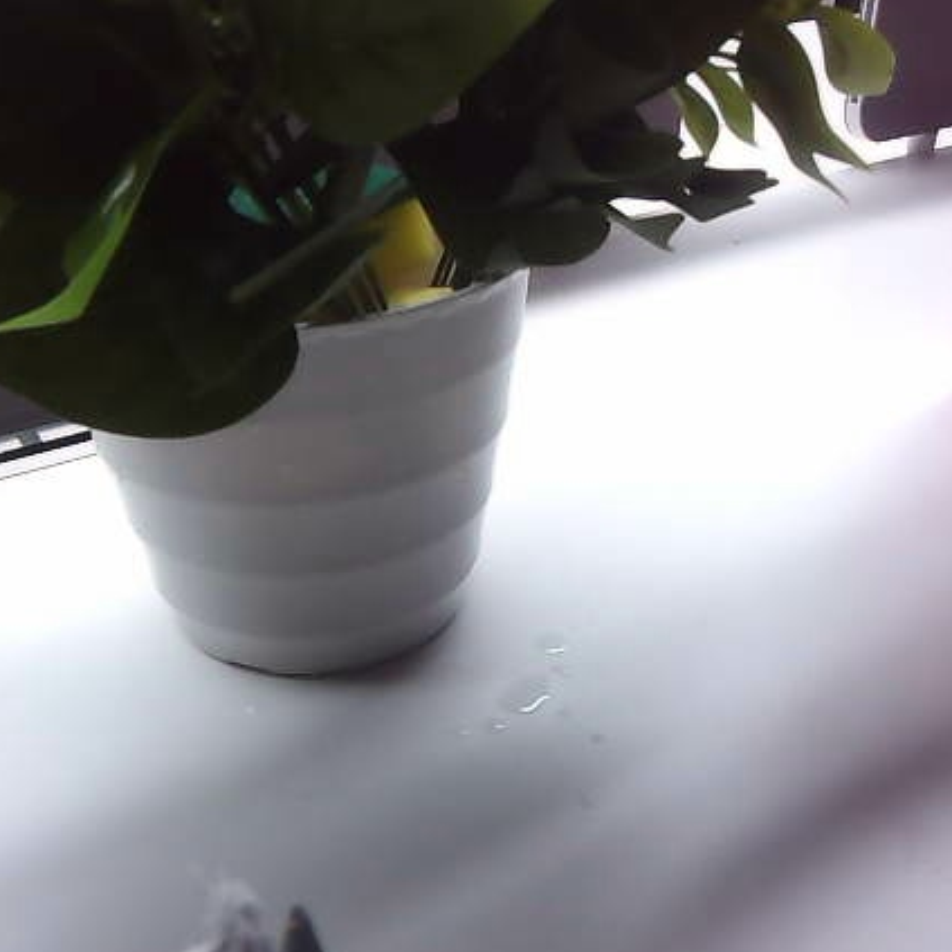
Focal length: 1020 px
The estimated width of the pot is 12.6 centimeters.
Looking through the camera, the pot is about 30.1 centimeters away.
